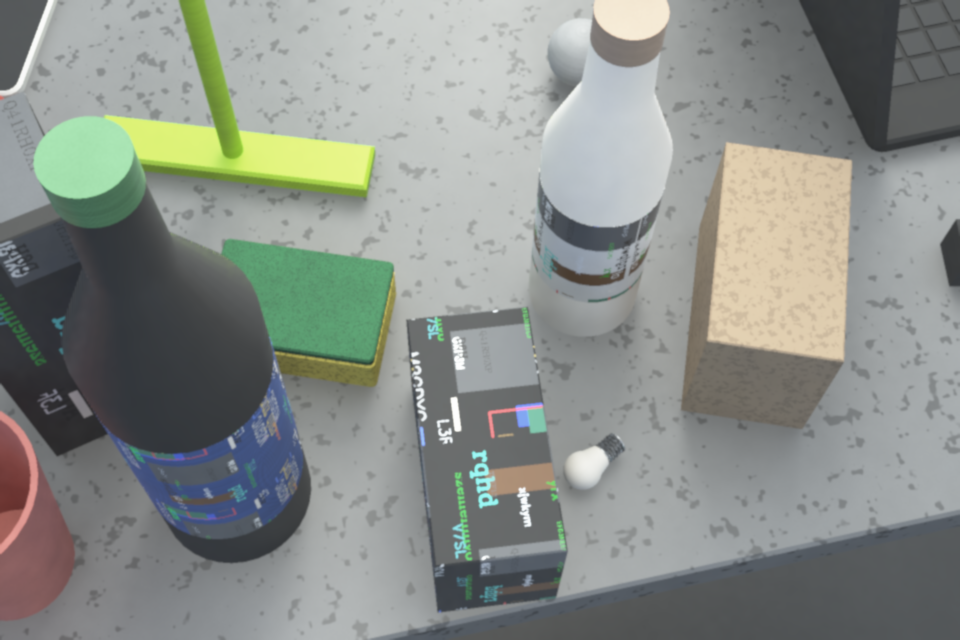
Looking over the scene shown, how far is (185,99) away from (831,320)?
15.76 inches

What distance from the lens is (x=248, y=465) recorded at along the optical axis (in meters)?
0.545

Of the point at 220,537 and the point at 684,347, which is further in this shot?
the point at 684,347

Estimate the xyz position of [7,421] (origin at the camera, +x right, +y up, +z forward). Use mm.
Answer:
(-206, -44, 560)

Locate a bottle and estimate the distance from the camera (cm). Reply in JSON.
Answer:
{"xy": [173, 355], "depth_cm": 46.0}

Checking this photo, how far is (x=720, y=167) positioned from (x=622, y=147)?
126mm

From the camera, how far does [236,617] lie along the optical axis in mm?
629

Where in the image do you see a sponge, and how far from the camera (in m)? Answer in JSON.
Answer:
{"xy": [321, 309], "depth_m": 0.669}

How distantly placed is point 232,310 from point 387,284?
205 mm

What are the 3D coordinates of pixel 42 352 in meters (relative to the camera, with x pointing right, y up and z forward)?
(-0.197, -0.015, 0.579)

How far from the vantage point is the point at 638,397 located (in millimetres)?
686

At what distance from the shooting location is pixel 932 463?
0.671 meters

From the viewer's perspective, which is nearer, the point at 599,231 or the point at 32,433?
the point at 599,231

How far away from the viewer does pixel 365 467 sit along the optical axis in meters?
0.666

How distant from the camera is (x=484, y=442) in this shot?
587 mm

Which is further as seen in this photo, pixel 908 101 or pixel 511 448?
pixel 908 101

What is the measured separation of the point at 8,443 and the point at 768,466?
0.374 metres

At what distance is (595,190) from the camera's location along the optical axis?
0.576 m

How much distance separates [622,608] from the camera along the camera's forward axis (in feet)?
4.842
